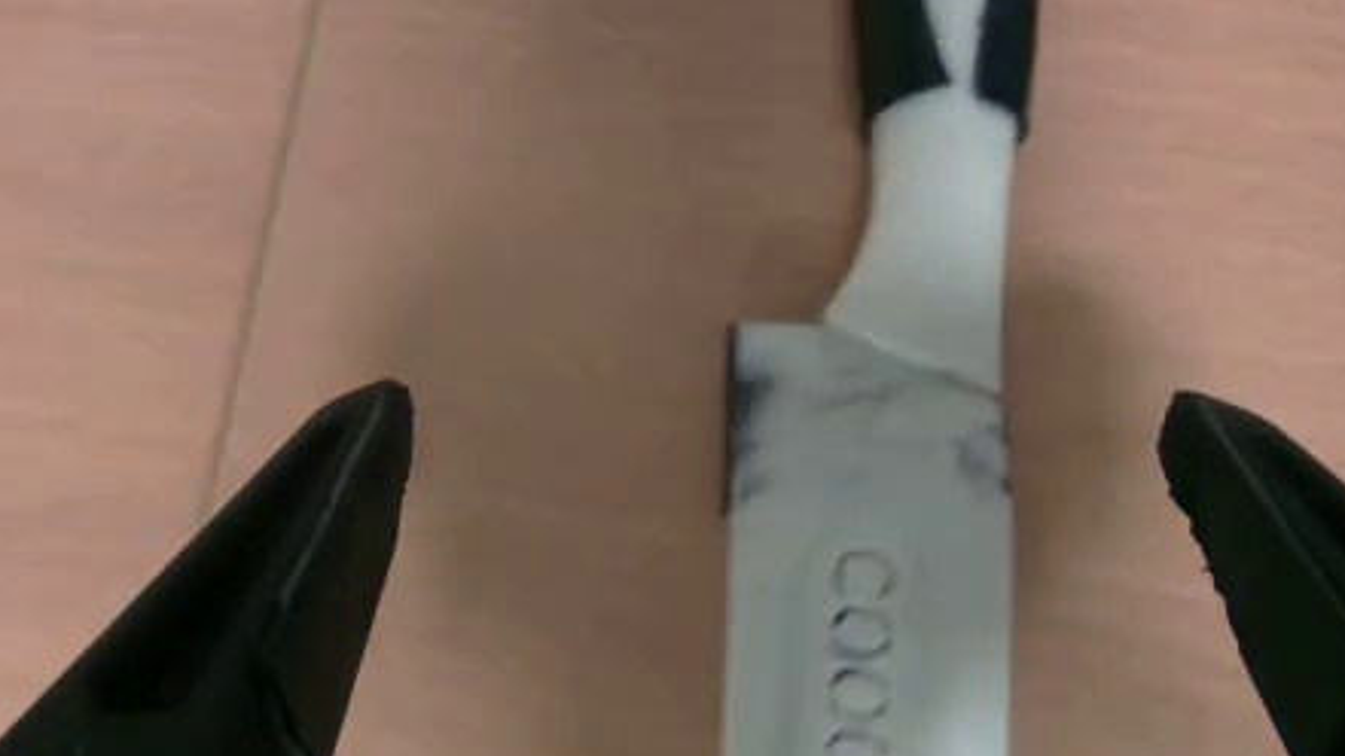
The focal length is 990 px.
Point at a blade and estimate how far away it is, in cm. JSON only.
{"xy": [870, 483], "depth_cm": 15.3}
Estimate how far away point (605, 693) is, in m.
0.151
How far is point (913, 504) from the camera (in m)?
0.153
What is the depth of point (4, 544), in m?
0.157
